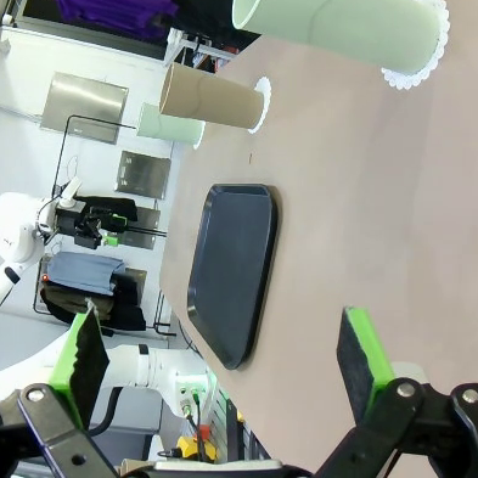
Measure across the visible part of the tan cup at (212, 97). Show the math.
Actual size ≈ 7.1 cm
Edge pixels: (207, 121), (218, 77)
Size in pixels = √((218 - 207)² + (121 - 77)²) = 45 px
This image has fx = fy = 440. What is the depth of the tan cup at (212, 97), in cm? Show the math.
Depth = focal length · actual size / size in pixels = 440 · 7.1 / 45 = 69.4 cm
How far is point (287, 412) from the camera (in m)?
0.44
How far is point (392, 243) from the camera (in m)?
0.34
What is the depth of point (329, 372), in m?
0.39
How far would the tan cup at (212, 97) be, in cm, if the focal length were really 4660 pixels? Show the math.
Depth = focal length · actual size / size in pixels = 4660 · 7.1 / 45 = 735.2 cm
